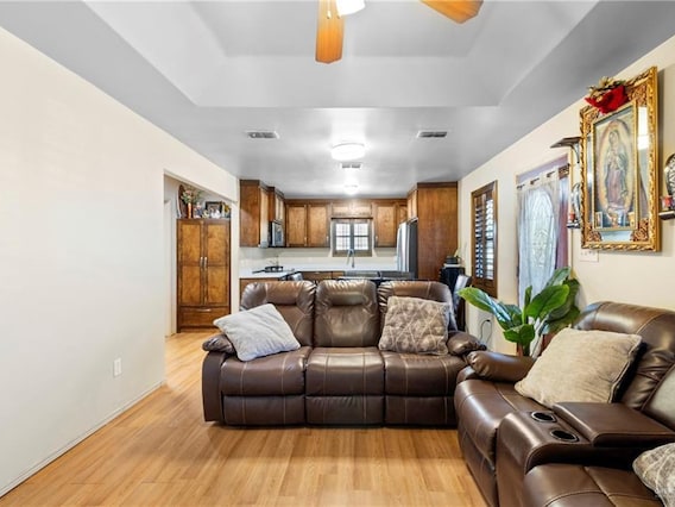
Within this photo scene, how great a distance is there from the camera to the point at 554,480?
4.12ft

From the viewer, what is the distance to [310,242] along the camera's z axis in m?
7.40

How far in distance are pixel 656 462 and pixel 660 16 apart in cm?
193

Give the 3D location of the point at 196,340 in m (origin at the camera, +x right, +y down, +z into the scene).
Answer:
(-1.99, 1.24, 5.27)

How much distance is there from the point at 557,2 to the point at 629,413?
1.92 metres

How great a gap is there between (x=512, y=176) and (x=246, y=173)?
11.3 ft

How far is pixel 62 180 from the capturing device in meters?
2.34

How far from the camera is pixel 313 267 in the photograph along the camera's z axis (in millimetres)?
7527

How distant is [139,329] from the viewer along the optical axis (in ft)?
10.4

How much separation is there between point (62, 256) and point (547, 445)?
9.08ft

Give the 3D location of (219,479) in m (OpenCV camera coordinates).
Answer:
(-0.67, 1.28, 2.11)

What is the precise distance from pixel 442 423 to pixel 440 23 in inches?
105

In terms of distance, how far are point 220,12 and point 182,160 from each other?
195 centimetres

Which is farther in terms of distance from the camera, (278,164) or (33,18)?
(278,164)

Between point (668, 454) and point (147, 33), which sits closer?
point (668, 454)

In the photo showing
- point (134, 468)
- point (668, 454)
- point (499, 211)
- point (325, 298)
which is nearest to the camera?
point (668, 454)

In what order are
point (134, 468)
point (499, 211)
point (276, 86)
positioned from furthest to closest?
point (499, 211)
point (276, 86)
point (134, 468)

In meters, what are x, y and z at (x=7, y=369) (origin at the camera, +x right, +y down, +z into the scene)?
(-1.73, 0.61, 1.97)

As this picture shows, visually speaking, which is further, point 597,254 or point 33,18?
point 597,254

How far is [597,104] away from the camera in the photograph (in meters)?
2.20

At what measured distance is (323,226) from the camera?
24.2 ft

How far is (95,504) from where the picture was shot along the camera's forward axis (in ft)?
6.28

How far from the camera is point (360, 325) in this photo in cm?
327
